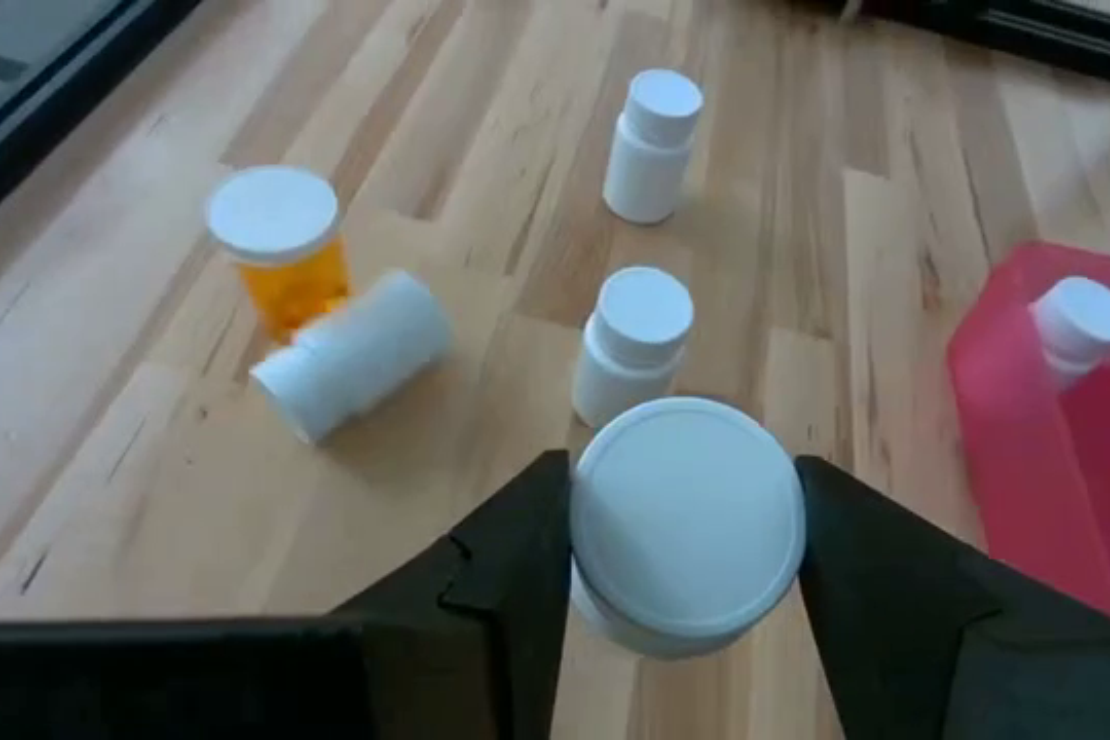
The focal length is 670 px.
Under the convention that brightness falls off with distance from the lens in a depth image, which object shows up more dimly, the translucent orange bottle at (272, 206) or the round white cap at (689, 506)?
the translucent orange bottle
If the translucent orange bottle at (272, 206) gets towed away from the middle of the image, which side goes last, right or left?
right
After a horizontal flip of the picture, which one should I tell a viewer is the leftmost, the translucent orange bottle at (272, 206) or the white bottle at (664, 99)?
the white bottle
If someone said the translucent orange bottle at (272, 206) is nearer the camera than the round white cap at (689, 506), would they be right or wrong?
wrong
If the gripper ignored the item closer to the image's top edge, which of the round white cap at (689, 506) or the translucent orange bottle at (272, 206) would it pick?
the round white cap
